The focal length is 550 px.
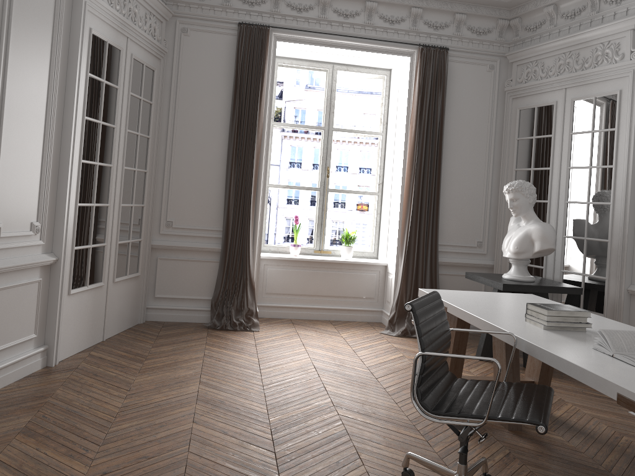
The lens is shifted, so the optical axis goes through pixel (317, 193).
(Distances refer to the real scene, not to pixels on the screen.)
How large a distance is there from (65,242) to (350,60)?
3808 millimetres

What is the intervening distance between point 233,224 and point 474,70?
10.5 ft

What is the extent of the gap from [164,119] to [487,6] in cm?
373

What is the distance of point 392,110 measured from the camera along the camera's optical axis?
6.52 m

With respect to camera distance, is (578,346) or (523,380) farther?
(523,380)

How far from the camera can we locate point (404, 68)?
6.22 m

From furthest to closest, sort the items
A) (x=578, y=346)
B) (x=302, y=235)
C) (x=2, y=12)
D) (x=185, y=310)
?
(x=302, y=235)
(x=185, y=310)
(x=2, y=12)
(x=578, y=346)

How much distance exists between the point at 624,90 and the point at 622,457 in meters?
3.12

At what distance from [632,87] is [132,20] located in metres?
4.39

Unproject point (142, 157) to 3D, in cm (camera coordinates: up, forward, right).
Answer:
(35, 524, -167)

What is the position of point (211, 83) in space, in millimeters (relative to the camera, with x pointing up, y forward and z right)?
(1142, 5710, -1101)

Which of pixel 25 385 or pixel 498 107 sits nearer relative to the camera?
pixel 25 385

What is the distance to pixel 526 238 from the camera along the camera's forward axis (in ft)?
16.0

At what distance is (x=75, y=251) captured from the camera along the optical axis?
13.8ft

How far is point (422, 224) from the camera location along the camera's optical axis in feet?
19.4

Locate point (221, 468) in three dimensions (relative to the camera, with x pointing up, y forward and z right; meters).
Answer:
(-1.33, 2.65, -0.47)

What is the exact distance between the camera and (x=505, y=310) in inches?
130

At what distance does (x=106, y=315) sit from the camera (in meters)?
4.72

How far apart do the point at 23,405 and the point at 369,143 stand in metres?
7.15

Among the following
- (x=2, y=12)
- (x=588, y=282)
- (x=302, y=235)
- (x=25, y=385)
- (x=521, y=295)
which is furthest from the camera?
(x=302, y=235)

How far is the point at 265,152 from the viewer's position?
5763mm

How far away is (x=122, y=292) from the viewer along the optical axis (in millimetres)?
5011
